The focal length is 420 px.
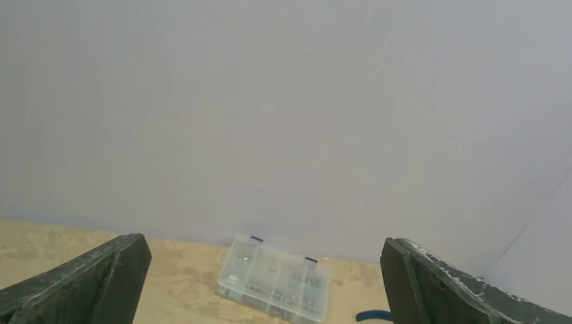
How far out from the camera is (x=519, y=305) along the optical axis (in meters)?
0.09

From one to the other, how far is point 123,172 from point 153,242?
15.3 cm

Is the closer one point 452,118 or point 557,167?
point 452,118

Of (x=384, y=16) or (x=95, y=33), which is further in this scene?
(x=384, y=16)

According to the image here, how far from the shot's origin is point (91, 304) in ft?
0.34

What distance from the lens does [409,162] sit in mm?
818

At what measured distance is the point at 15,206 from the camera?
70.9 cm

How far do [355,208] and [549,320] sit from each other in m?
0.79

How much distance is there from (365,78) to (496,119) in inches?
11.51

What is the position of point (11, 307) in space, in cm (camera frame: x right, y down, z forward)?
(-5.4, 2.8, 8.0)

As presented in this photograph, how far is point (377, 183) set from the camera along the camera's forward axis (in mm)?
833

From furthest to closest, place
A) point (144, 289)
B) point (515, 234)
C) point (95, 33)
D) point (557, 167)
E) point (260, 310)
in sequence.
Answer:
point (515, 234), point (557, 167), point (260, 310), point (144, 289), point (95, 33)

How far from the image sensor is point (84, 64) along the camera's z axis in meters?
0.61

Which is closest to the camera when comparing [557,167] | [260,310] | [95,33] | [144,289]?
[95,33]

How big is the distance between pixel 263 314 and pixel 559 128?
69.0cm

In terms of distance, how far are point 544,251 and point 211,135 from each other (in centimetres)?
79.4

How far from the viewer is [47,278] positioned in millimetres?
98

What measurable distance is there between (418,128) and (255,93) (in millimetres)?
314

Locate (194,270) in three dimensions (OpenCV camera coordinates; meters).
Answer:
(-0.169, 0.199, 0.759)

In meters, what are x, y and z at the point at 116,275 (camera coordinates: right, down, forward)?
(-0.050, 0.033, 0.120)

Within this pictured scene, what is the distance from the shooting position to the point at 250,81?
26.20 inches

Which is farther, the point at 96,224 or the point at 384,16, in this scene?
the point at 96,224

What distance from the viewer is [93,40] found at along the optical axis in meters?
0.59
